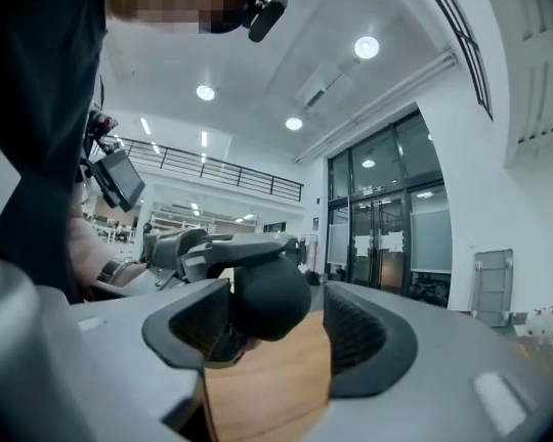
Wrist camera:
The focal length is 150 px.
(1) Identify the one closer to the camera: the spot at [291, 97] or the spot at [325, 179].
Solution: spot at [291, 97]
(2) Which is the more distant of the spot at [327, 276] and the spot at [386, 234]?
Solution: spot at [327, 276]
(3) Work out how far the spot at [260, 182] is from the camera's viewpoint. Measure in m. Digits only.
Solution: 4.95
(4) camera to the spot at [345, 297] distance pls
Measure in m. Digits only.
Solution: 0.07
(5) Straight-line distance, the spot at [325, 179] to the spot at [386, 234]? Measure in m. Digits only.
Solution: 2.52
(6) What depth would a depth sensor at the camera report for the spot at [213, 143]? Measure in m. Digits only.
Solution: 4.42
